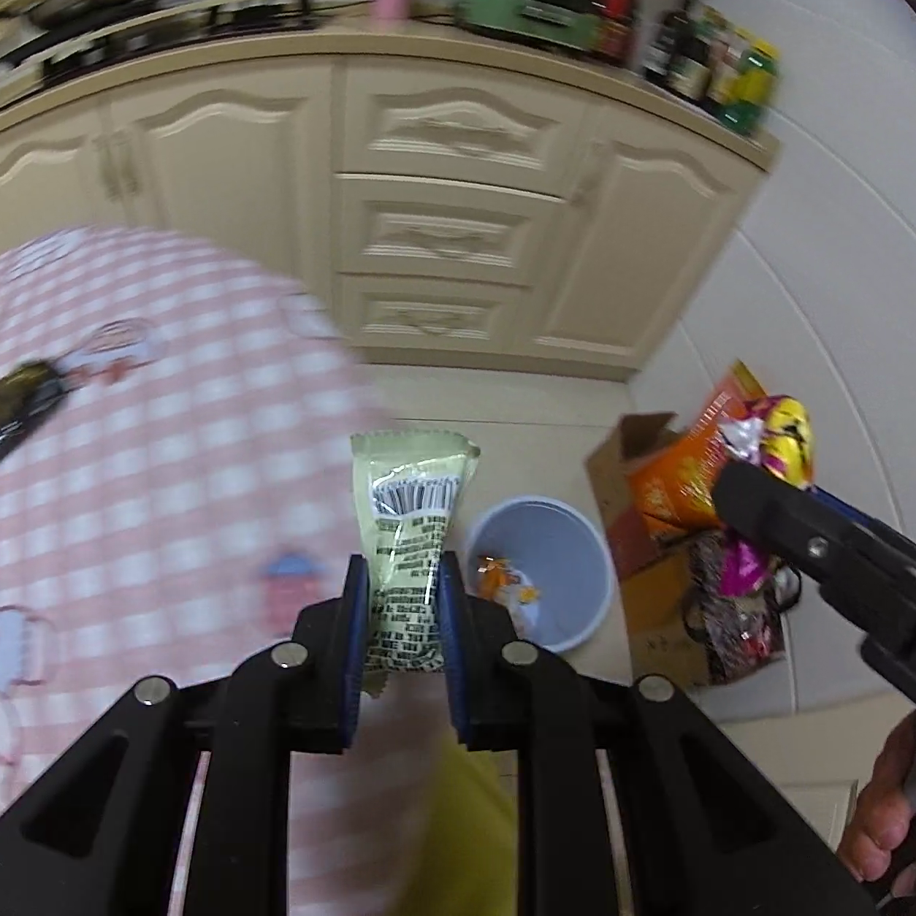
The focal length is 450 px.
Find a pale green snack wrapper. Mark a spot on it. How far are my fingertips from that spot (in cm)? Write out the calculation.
Where the fingertips would meet: at (398, 572), depth: about 13.1 cm
Pale green snack wrapper: at (413, 510), depth: about 12.4 cm
Ahead = object depth - fingertip depth = 12.4 - 13.1 = -0.7 cm
Right of the fingertips: about 0.4 cm
Down from the fingertips: about -2.0 cm
Straight-line distance = sqrt(ahead^2 + right^2 + down^2) = sqrt((-0.7)^2 + 0.4^2 + (-2.0)^2) = 2.2 cm
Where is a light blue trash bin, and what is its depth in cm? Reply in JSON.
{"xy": [540, 571], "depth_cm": 82.8}
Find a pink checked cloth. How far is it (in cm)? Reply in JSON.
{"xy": [101, 513], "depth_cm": 15.7}
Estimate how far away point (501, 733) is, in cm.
6.4
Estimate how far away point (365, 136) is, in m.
0.587
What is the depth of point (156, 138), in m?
0.532
